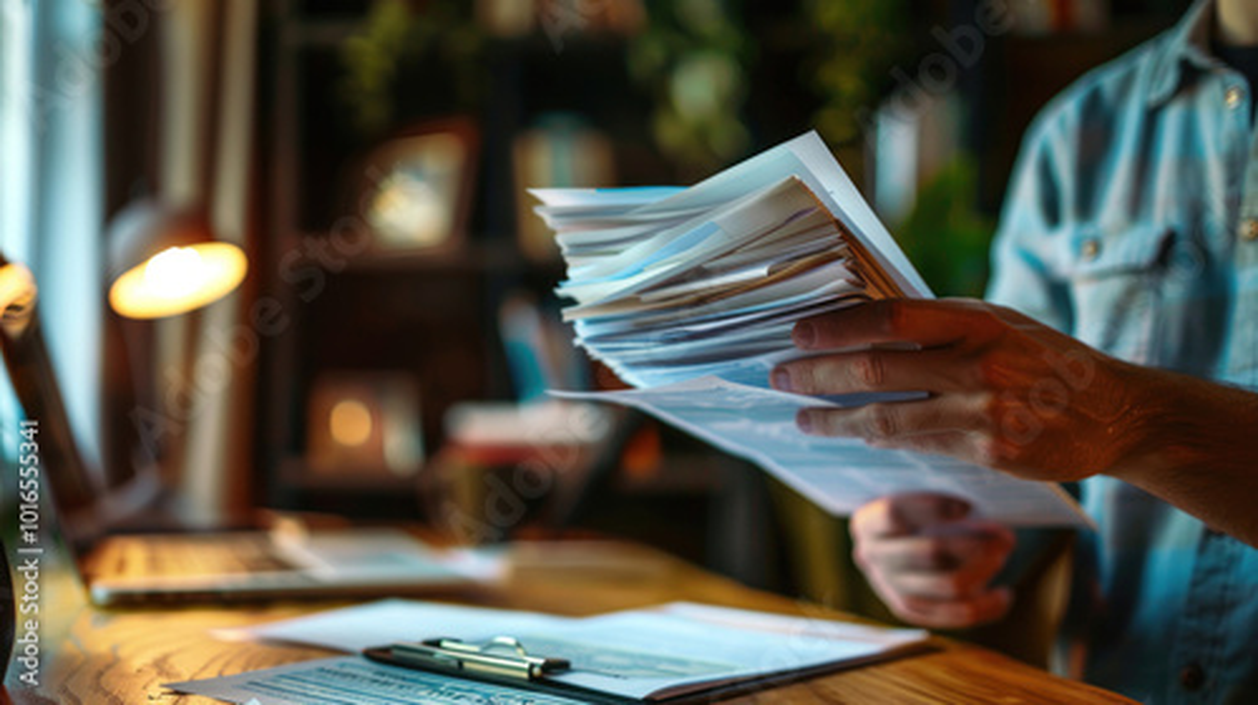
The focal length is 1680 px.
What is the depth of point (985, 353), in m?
0.742
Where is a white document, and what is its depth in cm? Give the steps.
Position in the image: (836, 459)
Opposite edges: (554, 394), (1088, 524)
Span in the image = sqrt((1088 - 554)^2 + (524 - 394)^2) = 550 px
Actual span ≈ 28.5 cm
Depth = focal length * actual span / span in the image = 1680 * 28.5 / 550 = 87.1 cm
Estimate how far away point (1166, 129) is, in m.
1.089
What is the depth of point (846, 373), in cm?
75.0
